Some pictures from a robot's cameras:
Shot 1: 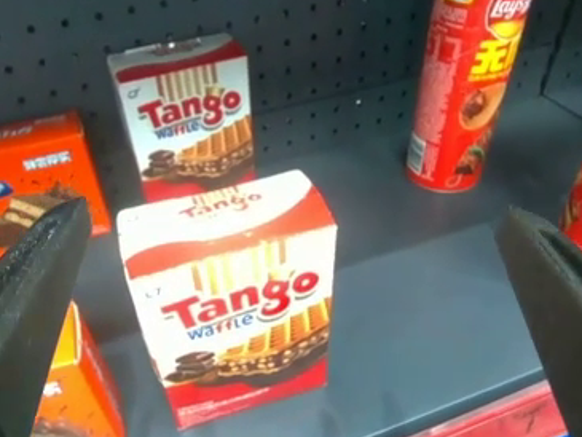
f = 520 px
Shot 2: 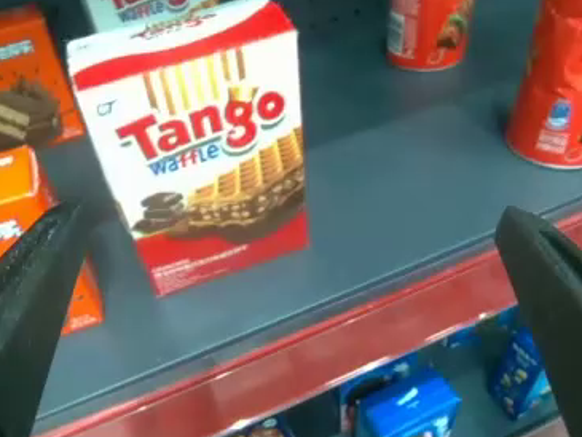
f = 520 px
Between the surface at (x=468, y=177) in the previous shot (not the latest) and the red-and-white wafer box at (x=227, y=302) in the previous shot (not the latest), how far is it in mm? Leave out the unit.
312
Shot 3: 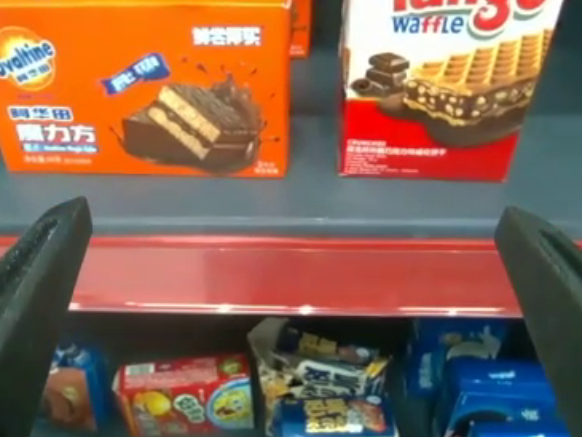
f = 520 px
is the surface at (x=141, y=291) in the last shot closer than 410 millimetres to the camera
yep
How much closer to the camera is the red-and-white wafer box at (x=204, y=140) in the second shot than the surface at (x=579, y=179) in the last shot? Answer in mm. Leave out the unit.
83
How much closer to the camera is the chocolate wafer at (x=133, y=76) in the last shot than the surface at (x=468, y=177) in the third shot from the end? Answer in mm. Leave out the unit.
205
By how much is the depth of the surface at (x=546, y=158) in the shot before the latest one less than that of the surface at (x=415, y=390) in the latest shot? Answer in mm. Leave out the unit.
309
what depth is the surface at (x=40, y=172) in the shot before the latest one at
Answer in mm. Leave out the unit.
245
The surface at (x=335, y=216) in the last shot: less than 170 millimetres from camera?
nope
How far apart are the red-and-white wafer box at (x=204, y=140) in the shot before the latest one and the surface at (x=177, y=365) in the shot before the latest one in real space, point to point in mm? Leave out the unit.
118
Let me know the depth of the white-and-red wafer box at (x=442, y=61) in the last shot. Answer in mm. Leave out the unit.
277
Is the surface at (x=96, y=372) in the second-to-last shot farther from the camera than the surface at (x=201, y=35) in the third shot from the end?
nope
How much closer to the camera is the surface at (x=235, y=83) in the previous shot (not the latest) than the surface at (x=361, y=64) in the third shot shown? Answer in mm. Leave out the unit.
43
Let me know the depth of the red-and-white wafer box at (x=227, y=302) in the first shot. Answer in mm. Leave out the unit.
248
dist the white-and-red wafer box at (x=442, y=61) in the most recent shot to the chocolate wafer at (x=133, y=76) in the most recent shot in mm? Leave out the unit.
161
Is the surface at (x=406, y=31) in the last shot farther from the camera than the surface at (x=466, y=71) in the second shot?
nope
